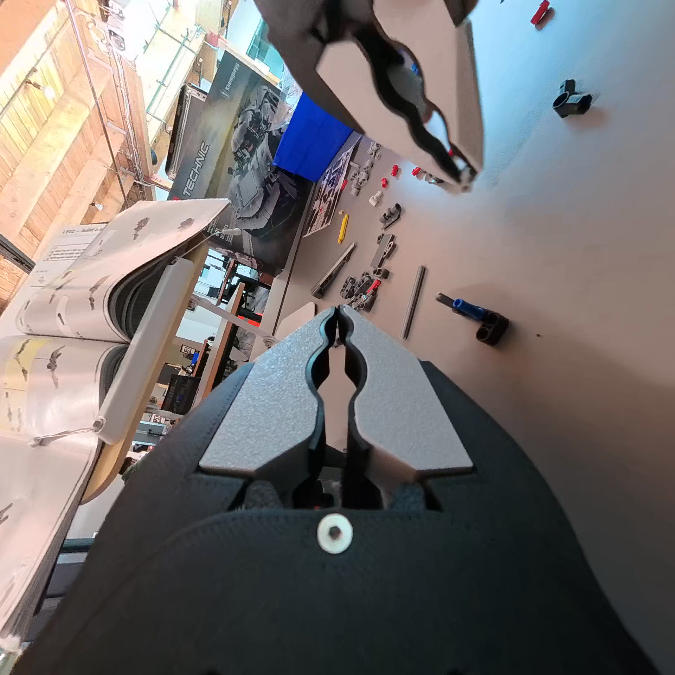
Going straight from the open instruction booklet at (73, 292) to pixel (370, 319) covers 33.0 cm.
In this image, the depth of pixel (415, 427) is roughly 7.3 cm.
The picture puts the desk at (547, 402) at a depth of 11.2 cm.
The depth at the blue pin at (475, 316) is 14.0 cm.
